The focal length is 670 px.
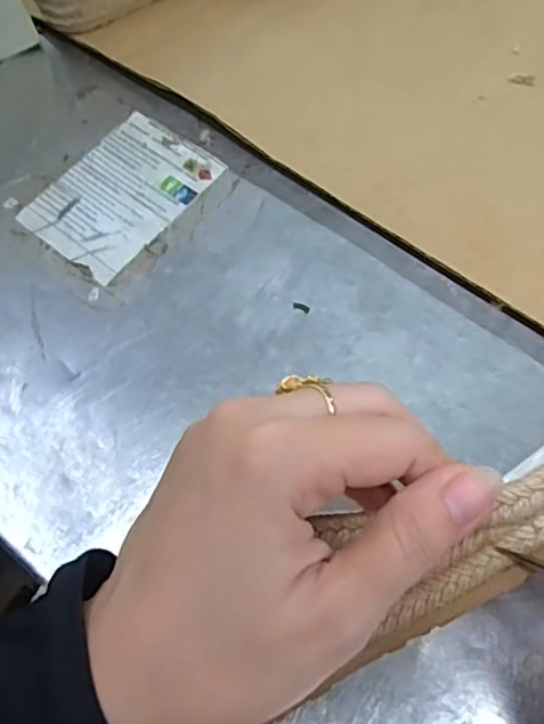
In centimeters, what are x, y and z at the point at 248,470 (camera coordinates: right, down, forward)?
(-0.6, 2.7, 16.8)

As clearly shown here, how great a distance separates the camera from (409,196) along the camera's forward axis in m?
0.332

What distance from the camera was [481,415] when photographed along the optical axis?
294 mm

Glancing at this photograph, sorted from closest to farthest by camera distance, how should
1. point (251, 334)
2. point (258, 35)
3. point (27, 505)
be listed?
1. point (27, 505)
2. point (251, 334)
3. point (258, 35)

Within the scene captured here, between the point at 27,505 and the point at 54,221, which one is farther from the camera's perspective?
the point at 54,221

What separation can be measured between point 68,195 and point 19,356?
0.095 meters

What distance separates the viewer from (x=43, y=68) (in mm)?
404

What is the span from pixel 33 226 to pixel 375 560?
0.877ft

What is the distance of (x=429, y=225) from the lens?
322 millimetres

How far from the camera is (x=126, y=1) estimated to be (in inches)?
15.72

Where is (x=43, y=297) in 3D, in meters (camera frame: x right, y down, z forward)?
(-0.113, -0.033, 0.336)

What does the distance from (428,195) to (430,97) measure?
0.077 metres

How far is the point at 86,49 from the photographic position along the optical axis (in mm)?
401

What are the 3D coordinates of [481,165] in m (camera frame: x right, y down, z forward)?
(0.111, -0.103, 0.345)

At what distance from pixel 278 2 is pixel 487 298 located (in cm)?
24.4

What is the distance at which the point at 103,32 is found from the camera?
0.397 metres

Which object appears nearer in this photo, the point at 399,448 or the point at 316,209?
the point at 399,448

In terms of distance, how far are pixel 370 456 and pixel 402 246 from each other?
0.556 feet

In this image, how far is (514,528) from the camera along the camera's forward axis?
0.635 feet

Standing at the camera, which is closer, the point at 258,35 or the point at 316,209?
the point at 316,209

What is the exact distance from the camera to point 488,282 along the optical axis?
30.5 centimetres

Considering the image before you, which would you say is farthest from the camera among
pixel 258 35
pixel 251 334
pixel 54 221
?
pixel 258 35

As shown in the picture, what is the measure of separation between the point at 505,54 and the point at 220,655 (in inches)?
14.62
